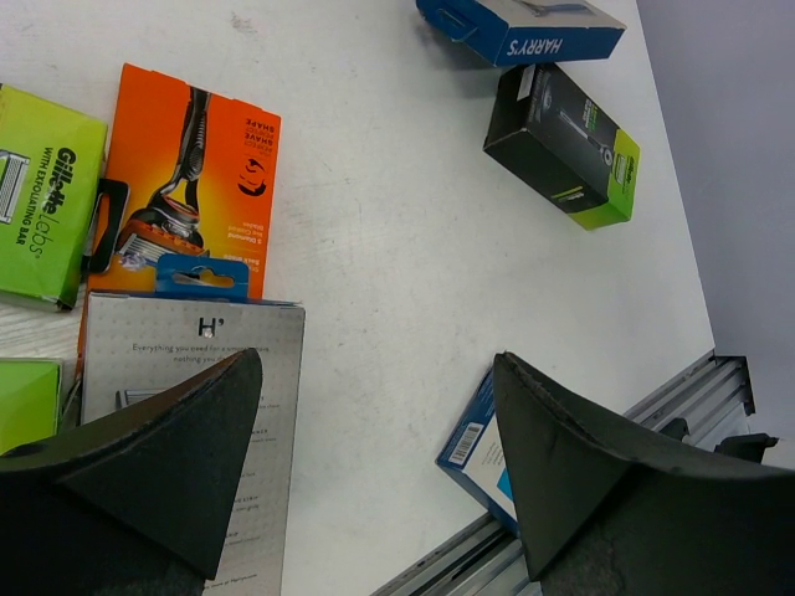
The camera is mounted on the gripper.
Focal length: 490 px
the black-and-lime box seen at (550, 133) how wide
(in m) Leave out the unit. 0.111
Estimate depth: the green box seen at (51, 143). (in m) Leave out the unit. 0.238
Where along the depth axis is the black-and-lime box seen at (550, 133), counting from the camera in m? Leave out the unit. 0.464
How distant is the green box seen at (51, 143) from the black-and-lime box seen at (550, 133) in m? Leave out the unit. 0.399
